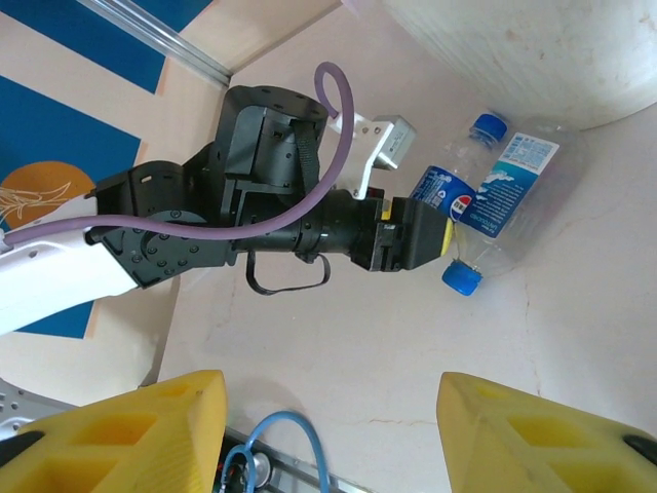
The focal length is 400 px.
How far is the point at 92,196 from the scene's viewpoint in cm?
27.7

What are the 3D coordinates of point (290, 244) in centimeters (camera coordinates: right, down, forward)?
(-2.9, -0.1, 32.0)

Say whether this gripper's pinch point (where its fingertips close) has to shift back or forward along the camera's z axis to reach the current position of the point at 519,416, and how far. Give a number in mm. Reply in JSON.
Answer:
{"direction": "back", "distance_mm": 23}

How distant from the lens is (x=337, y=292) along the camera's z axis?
50.5cm

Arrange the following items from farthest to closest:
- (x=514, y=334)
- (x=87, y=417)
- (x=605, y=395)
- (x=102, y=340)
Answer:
1. (x=102, y=340)
2. (x=514, y=334)
3. (x=605, y=395)
4. (x=87, y=417)

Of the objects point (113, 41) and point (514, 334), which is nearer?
point (514, 334)

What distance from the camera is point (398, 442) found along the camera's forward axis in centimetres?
39.2

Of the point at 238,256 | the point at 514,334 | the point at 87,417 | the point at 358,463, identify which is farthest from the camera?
the point at 238,256

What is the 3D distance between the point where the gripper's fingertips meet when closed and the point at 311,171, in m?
0.208

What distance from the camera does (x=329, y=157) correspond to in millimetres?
605

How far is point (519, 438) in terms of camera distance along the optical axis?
0.063m

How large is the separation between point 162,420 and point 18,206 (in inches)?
31.25

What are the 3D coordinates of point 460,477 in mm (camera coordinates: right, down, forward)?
(27, 46, 80)

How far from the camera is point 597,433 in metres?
0.065

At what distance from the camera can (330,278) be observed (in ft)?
1.705

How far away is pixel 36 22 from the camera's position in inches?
28.20

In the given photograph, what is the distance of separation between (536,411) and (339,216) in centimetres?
26.6

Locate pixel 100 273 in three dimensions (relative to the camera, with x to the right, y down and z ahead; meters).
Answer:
(-0.149, 0.018, 0.263)

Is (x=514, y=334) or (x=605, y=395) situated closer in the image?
(x=605, y=395)

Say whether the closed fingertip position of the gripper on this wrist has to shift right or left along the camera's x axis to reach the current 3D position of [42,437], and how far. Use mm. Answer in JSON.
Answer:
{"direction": "left", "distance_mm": 46}

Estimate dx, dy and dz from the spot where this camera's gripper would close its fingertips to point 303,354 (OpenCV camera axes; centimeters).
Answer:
(-3.1, 10.5, 42.1)

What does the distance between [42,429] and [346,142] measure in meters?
0.215

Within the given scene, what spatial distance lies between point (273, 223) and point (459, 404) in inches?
7.67

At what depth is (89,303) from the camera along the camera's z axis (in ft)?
2.464

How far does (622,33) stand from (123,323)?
2.784ft

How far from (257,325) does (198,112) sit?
1.917 ft

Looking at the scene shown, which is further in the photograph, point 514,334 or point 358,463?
point 358,463
